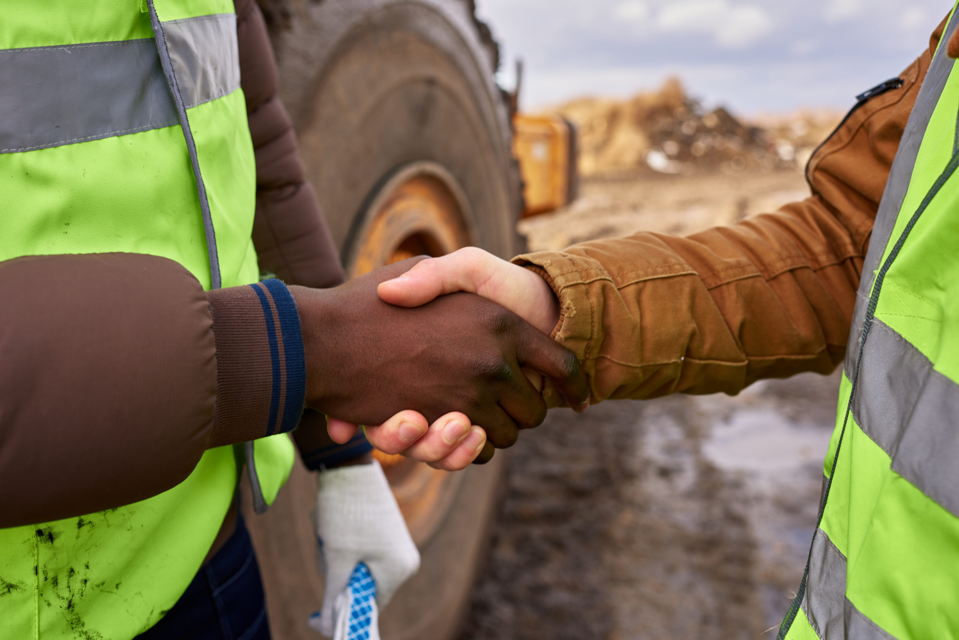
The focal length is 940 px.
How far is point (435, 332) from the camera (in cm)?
106.3
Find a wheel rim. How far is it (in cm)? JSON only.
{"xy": [396, 239], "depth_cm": 155.7}
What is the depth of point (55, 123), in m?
0.780
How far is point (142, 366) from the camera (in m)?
0.752
